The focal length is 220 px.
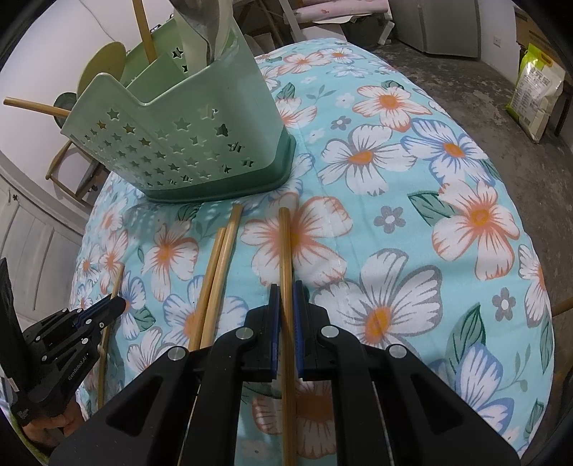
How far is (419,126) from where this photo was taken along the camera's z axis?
130mm

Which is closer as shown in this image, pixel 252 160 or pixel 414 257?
pixel 414 257

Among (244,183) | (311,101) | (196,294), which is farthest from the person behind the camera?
(311,101)

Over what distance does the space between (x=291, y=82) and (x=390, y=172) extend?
0.543ft

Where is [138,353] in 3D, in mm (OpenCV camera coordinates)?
(-119, 95, 133)

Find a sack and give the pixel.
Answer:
(537, 96)

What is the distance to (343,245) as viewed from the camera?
0.392 feet

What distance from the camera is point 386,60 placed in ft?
3.506

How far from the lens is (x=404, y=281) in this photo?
98 mm

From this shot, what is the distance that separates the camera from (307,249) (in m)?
0.126

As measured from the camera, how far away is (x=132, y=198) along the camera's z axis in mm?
229

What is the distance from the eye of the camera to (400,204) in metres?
0.115

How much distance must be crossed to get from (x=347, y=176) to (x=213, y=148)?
0.089m

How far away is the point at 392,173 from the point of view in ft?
0.410

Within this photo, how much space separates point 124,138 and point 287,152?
12.6cm

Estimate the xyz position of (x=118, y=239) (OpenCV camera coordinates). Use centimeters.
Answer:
(-19.4, 0.3, 20.6)

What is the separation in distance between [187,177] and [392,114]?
17.5 cm

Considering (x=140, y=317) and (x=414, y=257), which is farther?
(x=140, y=317)
